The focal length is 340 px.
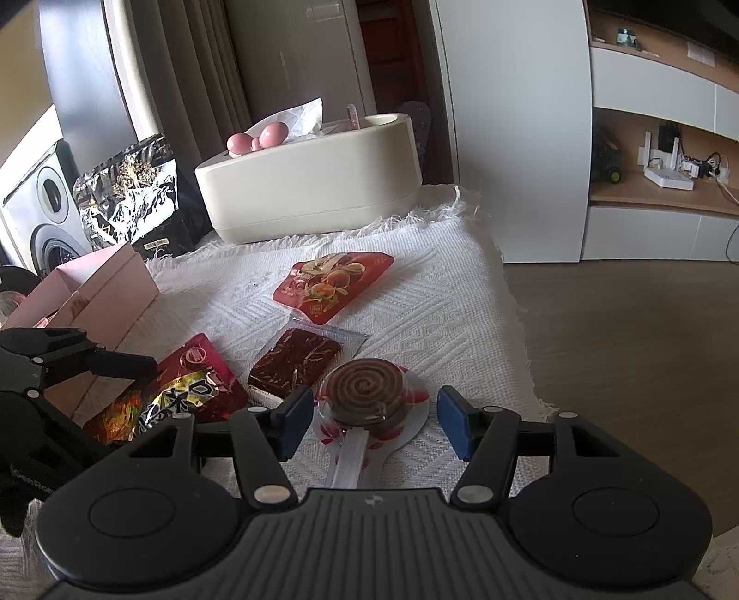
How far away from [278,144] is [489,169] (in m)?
0.80

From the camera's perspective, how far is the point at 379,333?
0.21m

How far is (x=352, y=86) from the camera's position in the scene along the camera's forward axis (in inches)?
28.51

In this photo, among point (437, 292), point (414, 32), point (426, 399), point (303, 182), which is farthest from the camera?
point (414, 32)

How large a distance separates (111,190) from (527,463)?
0.53 metres

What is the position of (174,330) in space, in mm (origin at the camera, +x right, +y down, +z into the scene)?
(-164, 16, 252)

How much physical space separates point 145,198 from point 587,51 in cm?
107.9

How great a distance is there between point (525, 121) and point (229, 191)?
33.40 inches

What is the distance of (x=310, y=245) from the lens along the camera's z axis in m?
0.31

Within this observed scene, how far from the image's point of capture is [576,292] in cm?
95.4

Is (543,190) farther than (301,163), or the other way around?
(543,190)

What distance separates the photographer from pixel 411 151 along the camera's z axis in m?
0.30

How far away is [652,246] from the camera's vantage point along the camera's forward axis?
3.041 feet

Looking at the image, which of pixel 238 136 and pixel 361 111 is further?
pixel 361 111

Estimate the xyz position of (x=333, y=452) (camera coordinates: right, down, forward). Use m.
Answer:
(-0.017, 0.062, 0.143)

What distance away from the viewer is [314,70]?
2.253ft

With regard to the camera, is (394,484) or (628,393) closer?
(394,484)

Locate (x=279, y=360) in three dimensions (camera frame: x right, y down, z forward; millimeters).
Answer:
(-55, 29, 196)

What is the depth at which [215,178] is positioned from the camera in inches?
11.94

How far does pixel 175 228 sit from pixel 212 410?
0.29 m

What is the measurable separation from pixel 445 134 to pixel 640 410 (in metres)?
0.92

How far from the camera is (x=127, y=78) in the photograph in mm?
376

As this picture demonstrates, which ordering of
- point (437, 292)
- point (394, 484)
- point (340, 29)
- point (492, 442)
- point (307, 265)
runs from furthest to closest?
1. point (340, 29)
2. point (307, 265)
3. point (437, 292)
4. point (394, 484)
5. point (492, 442)
